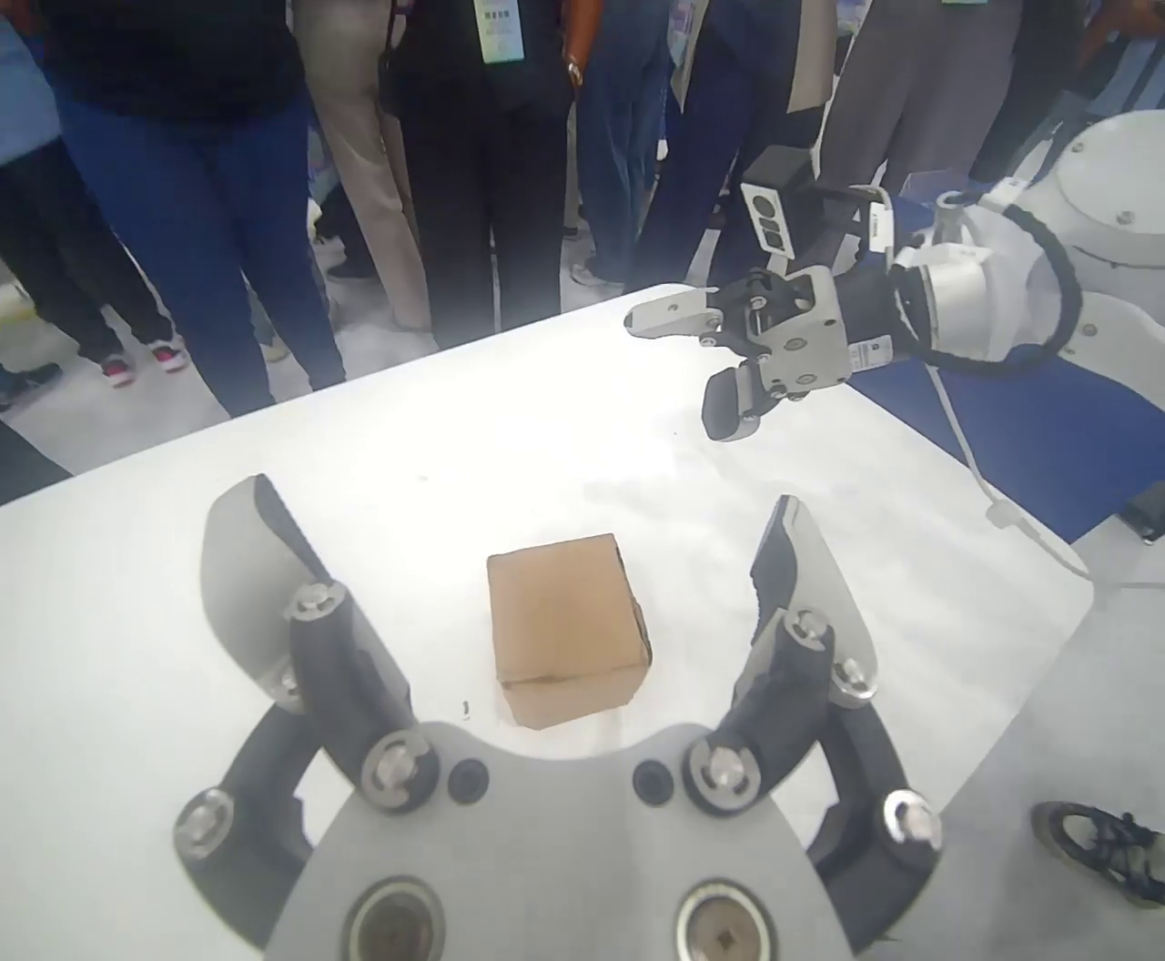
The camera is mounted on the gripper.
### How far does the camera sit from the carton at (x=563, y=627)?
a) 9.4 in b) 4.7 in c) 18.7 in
a

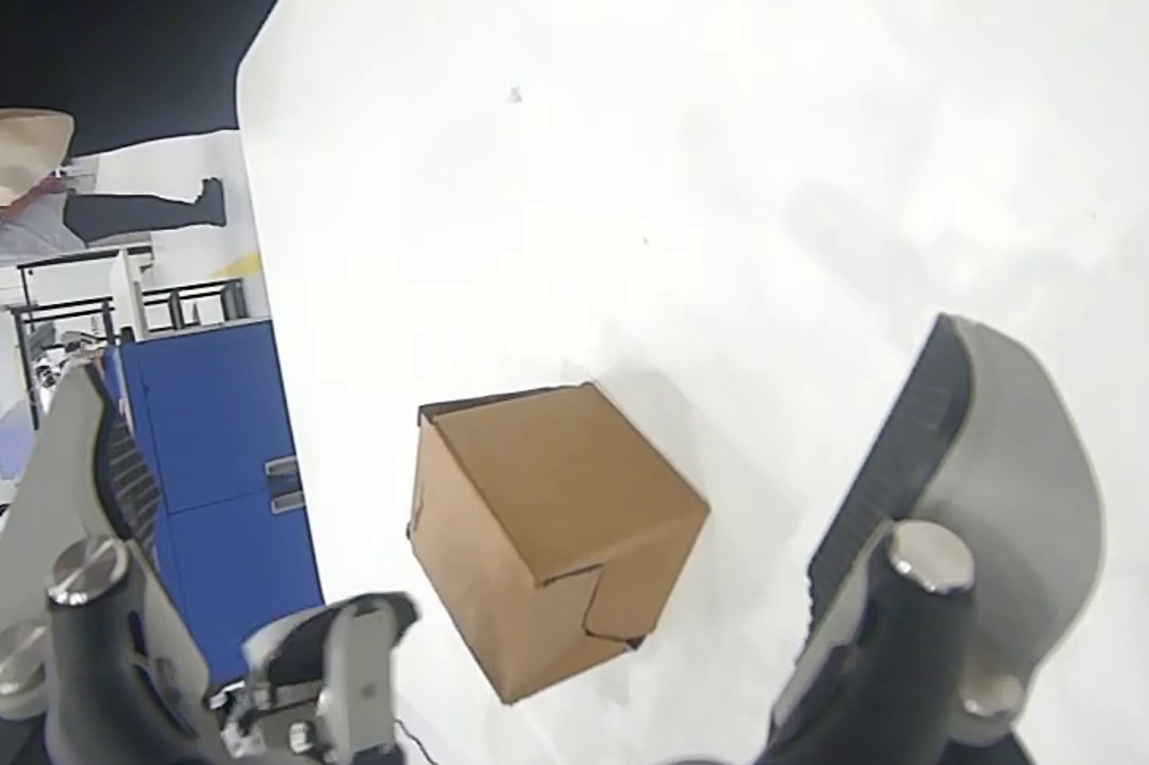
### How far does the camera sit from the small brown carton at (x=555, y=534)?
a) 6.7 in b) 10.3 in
b

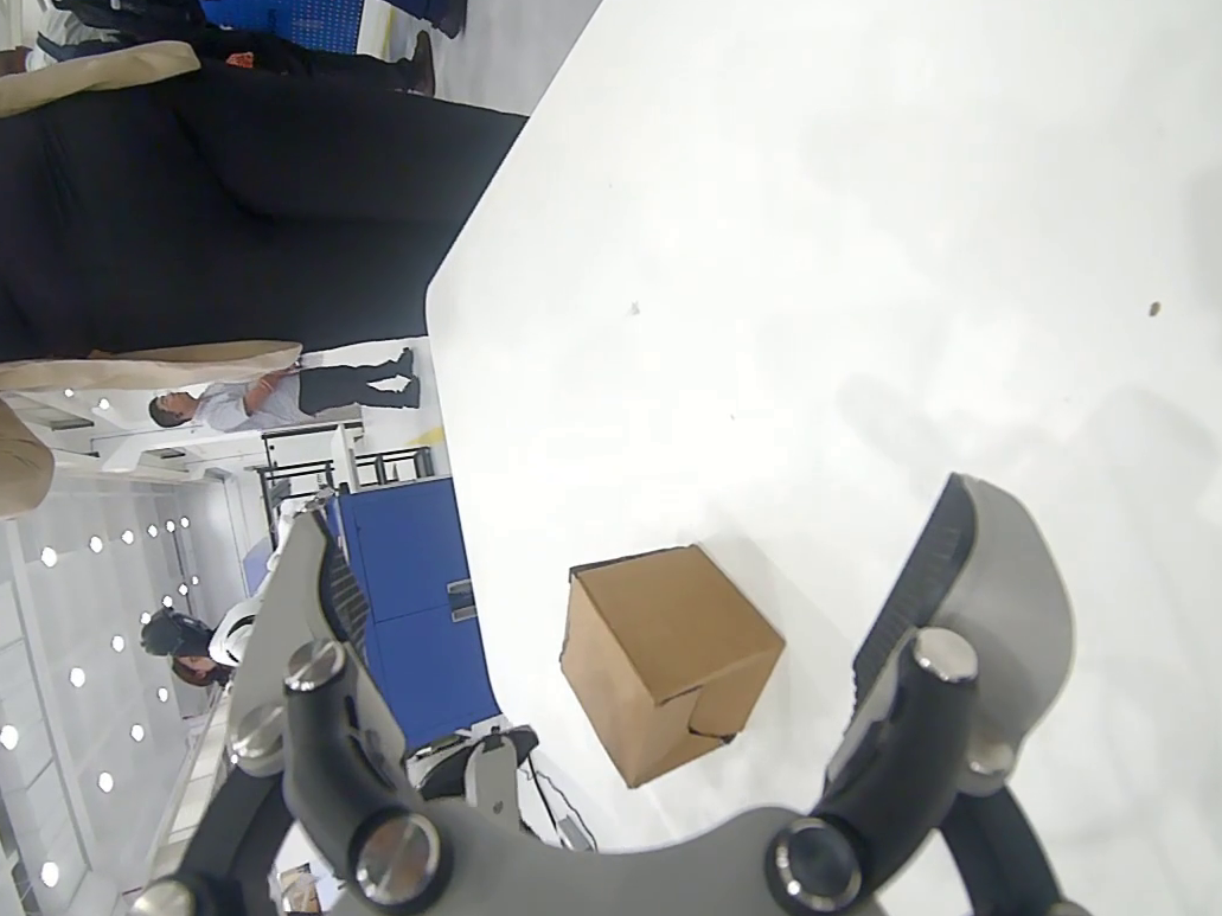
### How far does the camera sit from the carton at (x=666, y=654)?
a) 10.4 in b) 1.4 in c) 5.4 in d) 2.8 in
a

